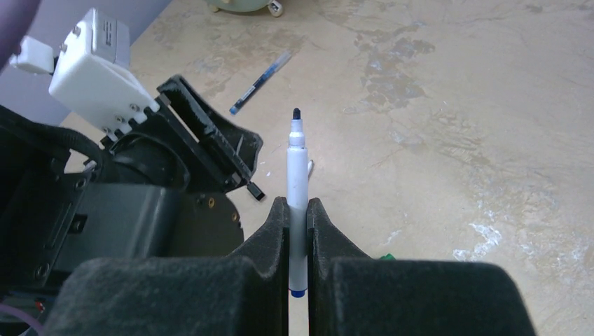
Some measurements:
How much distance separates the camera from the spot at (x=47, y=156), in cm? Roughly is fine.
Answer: Around 15 centimeters
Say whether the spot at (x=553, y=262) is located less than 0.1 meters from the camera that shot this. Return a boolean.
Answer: False
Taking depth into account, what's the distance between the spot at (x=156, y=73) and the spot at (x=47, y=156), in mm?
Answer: Around 516 millimeters
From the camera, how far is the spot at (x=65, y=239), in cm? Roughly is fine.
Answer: Around 12 centimeters
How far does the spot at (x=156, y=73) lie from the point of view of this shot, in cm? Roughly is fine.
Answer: Around 60 centimeters
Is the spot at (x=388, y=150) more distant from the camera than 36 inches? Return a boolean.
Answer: False
